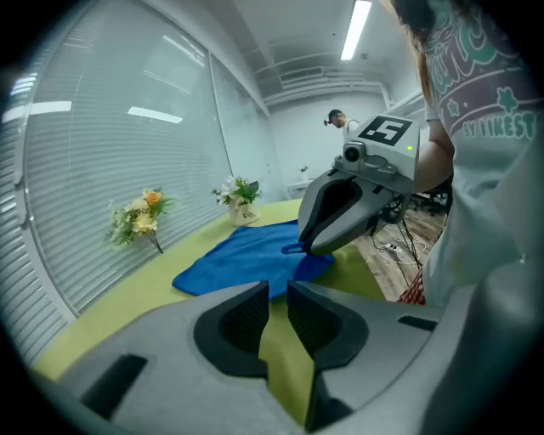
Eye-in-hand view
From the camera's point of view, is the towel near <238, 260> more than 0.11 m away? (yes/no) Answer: yes
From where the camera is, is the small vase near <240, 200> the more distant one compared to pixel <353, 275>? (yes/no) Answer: yes
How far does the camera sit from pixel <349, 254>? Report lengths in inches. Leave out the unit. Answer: 8.0
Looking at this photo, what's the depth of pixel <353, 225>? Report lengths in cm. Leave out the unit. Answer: 10.3
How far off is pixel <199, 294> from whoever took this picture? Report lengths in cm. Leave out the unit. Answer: 16.8
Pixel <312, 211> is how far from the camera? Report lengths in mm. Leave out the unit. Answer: 132
